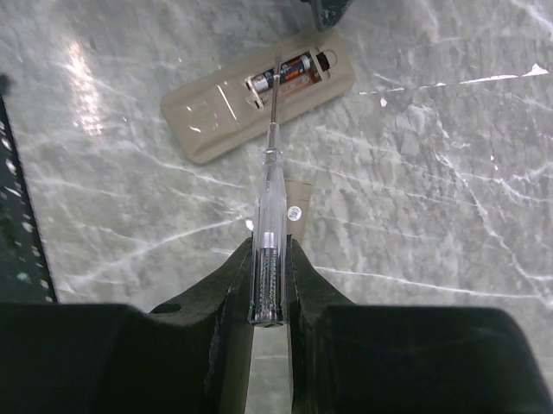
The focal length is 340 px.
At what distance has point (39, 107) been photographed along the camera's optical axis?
8.13 inches

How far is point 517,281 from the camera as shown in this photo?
1.087 feet

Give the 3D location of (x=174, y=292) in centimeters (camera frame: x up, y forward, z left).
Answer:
(-6.3, 24.2, 7.8)

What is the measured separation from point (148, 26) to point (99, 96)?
0.180ft

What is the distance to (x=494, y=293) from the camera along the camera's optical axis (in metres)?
0.325

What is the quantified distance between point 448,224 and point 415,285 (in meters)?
0.061

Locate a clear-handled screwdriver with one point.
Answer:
(270, 181)

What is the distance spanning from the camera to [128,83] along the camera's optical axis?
0.218m

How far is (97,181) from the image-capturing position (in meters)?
0.220

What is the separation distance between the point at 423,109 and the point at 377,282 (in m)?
0.149

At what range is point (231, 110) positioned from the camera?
23.6 cm

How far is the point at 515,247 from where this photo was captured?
0.325 meters

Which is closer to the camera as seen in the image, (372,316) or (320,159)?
(372,316)

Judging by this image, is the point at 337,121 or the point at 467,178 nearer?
the point at 337,121

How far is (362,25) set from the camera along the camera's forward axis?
0.841 ft

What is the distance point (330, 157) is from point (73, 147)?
0.176 m

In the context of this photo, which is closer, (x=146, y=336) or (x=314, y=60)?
(x=146, y=336)

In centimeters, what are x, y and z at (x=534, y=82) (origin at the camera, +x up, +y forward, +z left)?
(11.2, 30.8, -23.0)
